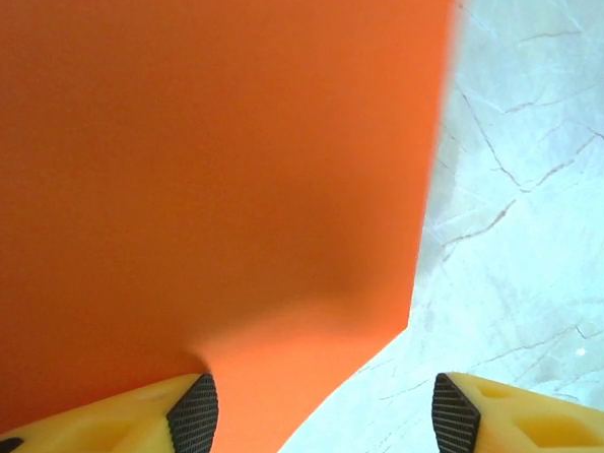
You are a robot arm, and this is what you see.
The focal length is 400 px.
1. How far the fingers are from the orange sheet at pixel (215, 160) (cm)? Round it. Tell me briefly.
6 cm away.
